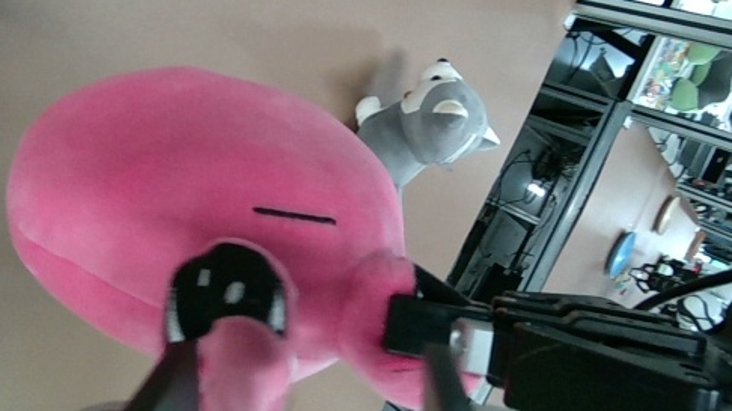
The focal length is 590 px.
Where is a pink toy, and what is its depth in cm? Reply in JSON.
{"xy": [210, 184], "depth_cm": 24.9}
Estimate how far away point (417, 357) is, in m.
0.25
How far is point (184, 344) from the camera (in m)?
0.16
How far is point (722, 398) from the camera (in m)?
0.21
